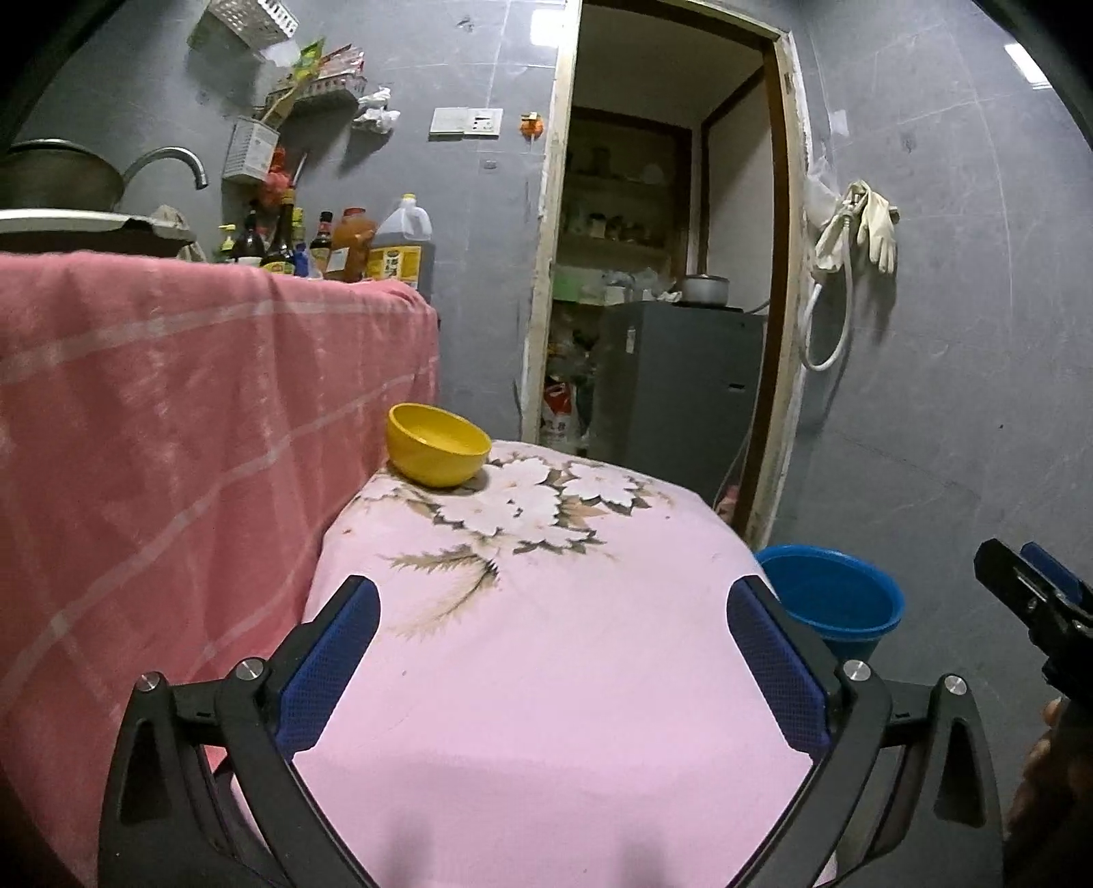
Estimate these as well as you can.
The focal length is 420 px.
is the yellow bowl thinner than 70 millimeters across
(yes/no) no
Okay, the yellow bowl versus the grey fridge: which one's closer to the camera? The yellow bowl, by the look of it.
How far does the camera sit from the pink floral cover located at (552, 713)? Around 217 millimeters.
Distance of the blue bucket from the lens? It's roughly 545 millimeters from the lens.
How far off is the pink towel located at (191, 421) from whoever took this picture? The camera is 170 millimeters from the pink towel located at (191, 421).
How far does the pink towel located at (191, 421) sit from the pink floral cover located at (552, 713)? 269 millimeters or so.
